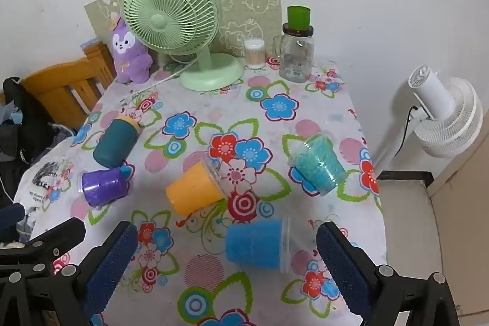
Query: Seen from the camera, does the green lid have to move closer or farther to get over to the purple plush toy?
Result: farther
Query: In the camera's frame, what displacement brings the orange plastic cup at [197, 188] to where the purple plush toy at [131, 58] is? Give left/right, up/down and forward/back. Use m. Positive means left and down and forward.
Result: 0.232, -0.338, 0.233
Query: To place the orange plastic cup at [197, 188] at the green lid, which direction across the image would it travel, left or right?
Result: right
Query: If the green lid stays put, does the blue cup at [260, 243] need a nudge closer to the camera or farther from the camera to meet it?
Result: farther
